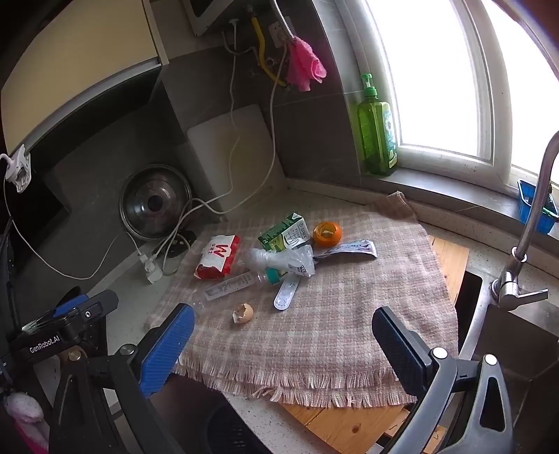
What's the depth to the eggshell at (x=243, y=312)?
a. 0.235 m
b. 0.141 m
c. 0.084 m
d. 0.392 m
d
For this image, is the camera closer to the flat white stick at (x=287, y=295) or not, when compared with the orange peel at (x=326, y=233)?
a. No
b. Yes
b
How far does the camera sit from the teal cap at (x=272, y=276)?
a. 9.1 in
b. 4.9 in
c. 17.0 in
c
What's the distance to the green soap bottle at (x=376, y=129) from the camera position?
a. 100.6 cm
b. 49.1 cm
b
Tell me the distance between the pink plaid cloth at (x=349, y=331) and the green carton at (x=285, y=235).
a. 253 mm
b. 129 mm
a
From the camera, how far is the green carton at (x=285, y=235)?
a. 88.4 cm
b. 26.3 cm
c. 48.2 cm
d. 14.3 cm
c
